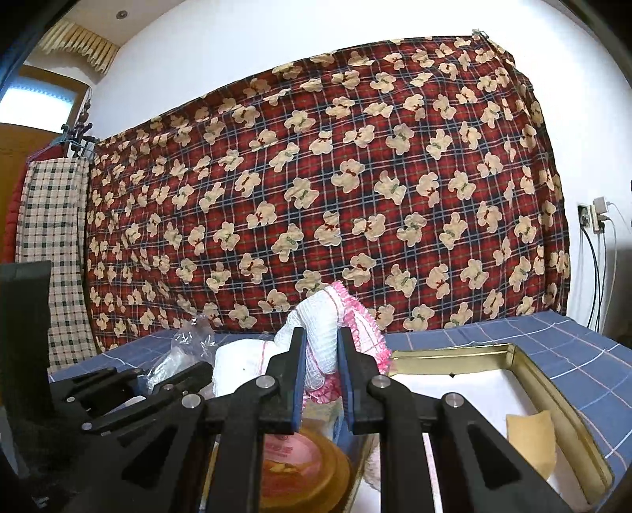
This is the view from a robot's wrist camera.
Camera distance of the spot at [380, 276]?
522 millimetres
How far is the spot at [145, 209] away from the spot at [139, 246]?
119 millimetres
How much distance separates the camera from the spot at [219, 77]?
506 millimetres
depth of the spot at [415, 85]
441 millimetres
